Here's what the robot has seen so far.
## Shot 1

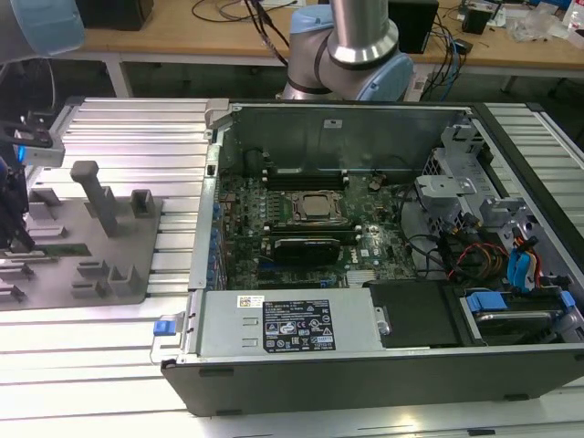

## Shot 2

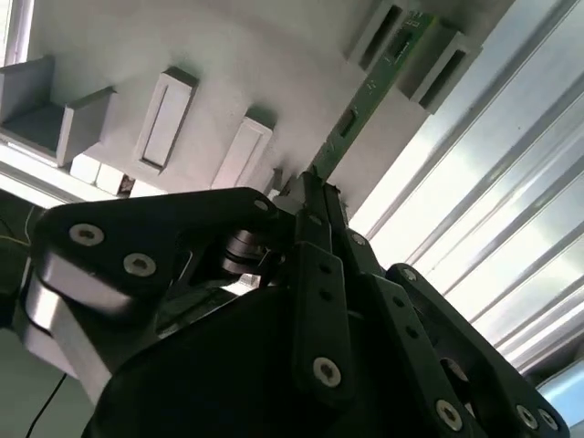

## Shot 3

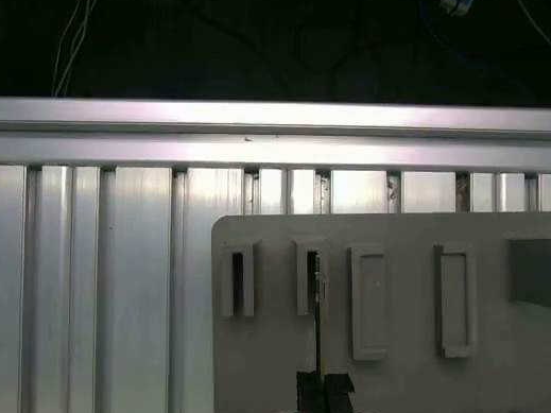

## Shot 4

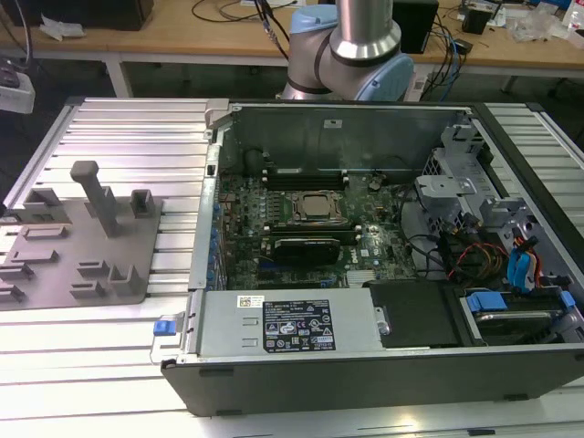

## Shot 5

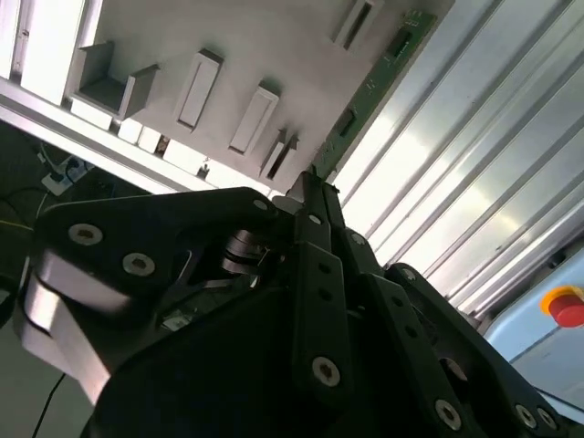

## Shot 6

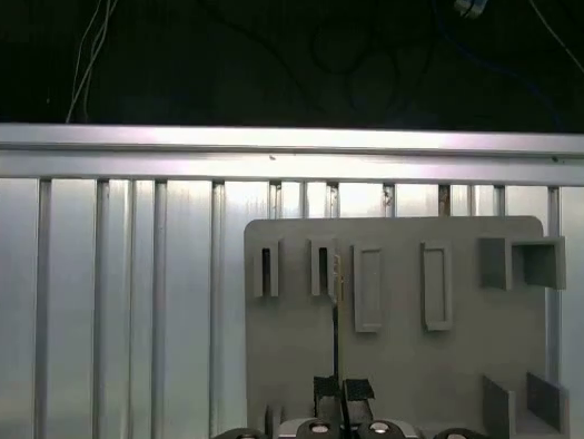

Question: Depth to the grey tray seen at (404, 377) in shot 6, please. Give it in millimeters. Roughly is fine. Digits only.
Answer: 295

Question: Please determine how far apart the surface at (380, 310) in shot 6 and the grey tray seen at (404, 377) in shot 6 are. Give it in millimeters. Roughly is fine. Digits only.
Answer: 48

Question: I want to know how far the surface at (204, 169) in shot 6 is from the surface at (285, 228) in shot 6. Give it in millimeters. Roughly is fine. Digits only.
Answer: 70

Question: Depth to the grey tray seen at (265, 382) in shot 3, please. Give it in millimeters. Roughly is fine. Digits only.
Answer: 219

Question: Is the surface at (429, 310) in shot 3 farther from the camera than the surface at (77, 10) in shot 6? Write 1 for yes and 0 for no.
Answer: 0

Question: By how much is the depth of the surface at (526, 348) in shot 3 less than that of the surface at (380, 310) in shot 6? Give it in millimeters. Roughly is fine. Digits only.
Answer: 78

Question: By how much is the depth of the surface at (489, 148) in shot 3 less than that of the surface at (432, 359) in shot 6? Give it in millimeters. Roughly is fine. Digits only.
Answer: 59

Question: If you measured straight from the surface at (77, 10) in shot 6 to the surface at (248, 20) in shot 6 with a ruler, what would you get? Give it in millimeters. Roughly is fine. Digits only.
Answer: 450

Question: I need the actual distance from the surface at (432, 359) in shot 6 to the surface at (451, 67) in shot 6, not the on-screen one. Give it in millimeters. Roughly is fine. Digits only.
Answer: 1036

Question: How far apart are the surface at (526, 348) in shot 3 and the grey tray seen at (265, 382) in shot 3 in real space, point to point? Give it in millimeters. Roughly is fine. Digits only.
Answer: 143

